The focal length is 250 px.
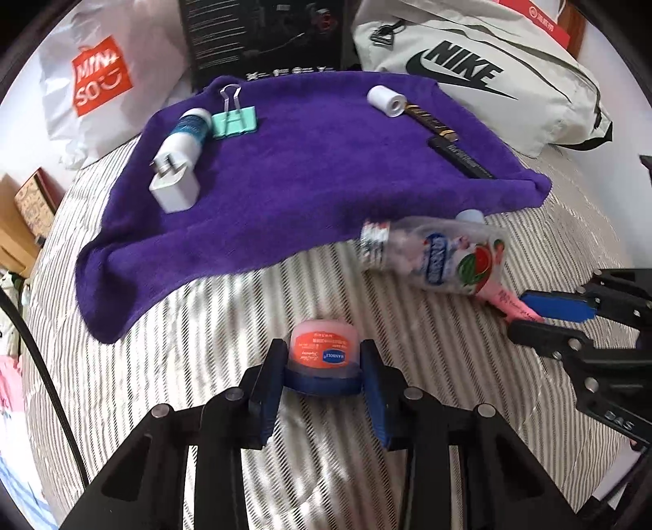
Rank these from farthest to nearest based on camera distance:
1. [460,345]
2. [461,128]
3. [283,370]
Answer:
[461,128] → [460,345] → [283,370]

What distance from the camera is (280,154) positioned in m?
0.18

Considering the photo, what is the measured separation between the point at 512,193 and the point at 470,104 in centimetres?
18.2

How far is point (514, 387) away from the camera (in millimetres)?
113

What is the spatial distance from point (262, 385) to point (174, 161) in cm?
17.3

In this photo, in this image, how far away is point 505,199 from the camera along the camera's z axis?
0.470ft

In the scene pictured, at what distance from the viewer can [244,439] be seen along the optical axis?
0.208 ft

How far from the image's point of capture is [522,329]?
115 millimetres

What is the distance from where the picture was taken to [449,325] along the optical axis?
0.13 m

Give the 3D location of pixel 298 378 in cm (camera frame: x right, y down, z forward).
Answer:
(-1.0, 4.2, 10.5)

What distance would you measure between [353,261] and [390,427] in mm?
100

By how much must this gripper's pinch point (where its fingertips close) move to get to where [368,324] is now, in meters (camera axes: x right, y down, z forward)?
(0.025, -0.012, 0.003)

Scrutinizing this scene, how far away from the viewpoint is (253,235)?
12.1 centimetres

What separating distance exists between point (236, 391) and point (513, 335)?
0.16 meters

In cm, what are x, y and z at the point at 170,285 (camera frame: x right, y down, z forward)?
(-9.5, 0.2, 13.6)

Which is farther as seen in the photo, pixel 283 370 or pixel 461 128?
pixel 461 128

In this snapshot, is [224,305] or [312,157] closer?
[224,305]

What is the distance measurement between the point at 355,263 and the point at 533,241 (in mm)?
170

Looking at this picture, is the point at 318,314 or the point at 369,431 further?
the point at 318,314

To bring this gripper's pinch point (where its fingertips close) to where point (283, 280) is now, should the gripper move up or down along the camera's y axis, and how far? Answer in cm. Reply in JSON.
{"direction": "up", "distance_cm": 3.6}

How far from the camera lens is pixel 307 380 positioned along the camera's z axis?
104mm

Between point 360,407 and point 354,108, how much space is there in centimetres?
27.4

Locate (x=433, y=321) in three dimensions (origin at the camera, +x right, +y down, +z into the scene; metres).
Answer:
(0.064, 0.022, 0.134)

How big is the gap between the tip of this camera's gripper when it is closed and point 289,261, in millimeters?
54

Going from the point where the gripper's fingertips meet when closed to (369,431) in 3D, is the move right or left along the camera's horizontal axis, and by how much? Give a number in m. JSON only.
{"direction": "right", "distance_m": 0.024}

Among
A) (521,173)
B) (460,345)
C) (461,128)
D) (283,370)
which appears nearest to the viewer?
(283,370)

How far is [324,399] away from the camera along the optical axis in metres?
0.12
